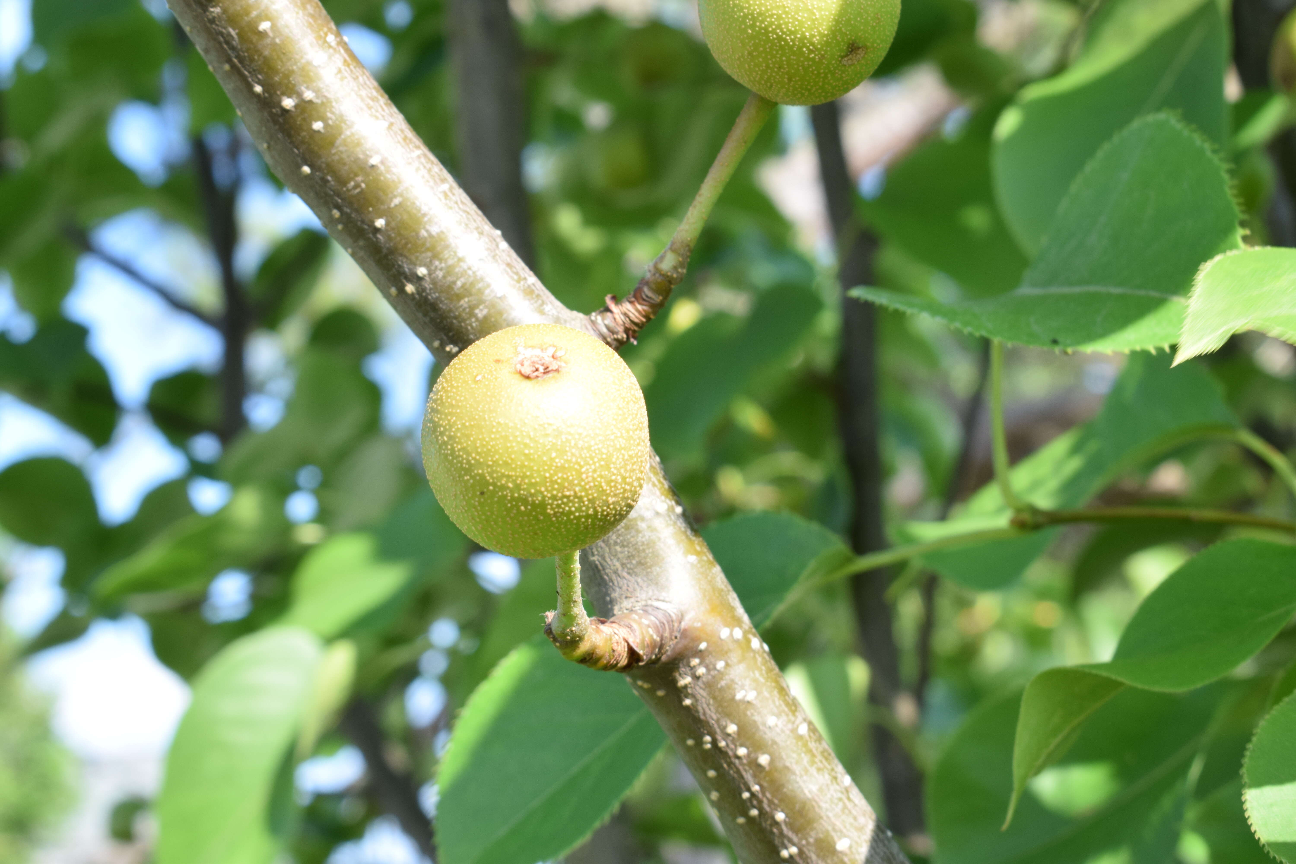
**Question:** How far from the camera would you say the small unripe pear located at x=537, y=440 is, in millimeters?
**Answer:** about 165 mm

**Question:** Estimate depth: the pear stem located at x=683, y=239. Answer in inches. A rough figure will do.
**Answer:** about 8 in

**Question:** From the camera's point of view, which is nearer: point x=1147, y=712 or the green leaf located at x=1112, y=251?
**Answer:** the green leaf located at x=1112, y=251

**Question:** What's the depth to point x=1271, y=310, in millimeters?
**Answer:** about 178 mm

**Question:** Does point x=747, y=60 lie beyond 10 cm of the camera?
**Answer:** yep

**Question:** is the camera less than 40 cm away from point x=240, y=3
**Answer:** yep

